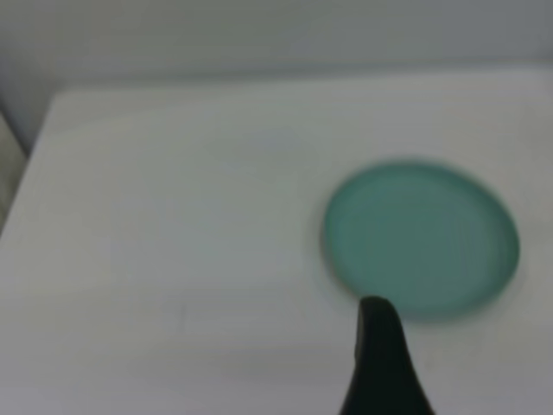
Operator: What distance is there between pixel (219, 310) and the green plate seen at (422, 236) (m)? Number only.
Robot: 0.224
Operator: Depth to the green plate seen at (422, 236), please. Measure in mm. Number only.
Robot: 557
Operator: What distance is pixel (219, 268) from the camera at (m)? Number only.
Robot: 0.540
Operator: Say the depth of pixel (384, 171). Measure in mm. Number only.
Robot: 602
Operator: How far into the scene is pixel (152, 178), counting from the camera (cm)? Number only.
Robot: 61.4
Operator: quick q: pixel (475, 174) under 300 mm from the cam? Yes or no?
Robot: No
